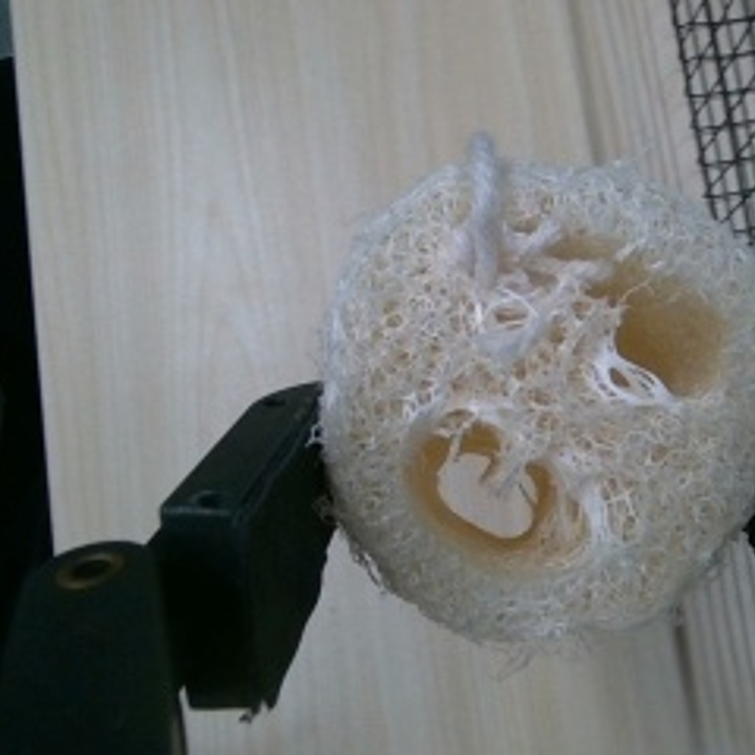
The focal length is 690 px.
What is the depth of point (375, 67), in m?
0.253
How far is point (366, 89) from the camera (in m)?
0.252
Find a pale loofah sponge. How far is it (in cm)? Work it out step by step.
Location: (555, 353)
Edges: (496, 641), (599, 167)
Span in pixels = sqrt((599 - 496)^2 + (641 - 167)^2) = 485 px
Actual span ≈ 5.0 cm
Distance = focal length * actual span / span in pixels = 690 * 5.0 / 485 = 7.1 cm
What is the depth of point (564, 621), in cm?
7.1
